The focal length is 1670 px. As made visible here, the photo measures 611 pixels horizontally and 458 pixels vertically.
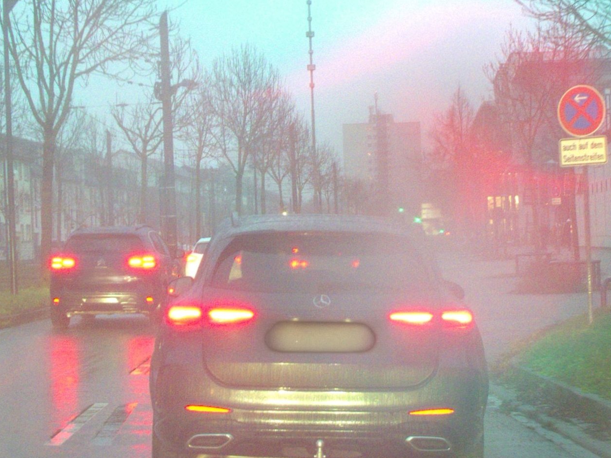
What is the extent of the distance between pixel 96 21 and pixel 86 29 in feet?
0.92

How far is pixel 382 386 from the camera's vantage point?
8377 mm

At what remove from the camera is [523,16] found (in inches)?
763

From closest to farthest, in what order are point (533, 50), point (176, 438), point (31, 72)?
point (176, 438)
point (533, 50)
point (31, 72)

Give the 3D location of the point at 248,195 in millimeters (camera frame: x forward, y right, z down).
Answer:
(8382, -284, -167)

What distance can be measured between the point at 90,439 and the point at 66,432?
14 cm

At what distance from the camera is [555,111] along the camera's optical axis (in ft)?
63.8

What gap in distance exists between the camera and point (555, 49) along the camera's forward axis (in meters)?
19.4

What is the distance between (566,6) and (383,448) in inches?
468

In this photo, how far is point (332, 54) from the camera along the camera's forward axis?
8334 millimetres

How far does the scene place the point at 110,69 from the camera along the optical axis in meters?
37.4

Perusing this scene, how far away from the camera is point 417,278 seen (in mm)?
8400

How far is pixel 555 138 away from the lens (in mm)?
19511

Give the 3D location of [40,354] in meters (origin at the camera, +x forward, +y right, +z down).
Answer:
(8.33, -1.31, 0.62)

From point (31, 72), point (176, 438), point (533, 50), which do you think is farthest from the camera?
point (31, 72)

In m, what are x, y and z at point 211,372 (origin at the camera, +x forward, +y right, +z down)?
(8.40, -0.47, 0.72)

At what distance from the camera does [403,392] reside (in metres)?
8.35

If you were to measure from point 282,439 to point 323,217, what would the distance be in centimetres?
112

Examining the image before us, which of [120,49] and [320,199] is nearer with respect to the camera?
[320,199]

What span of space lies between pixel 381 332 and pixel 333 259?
1.44 ft

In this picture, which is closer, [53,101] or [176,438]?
[176,438]

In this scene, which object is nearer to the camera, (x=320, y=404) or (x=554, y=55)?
(x=320, y=404)

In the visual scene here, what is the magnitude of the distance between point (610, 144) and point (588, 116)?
414mm
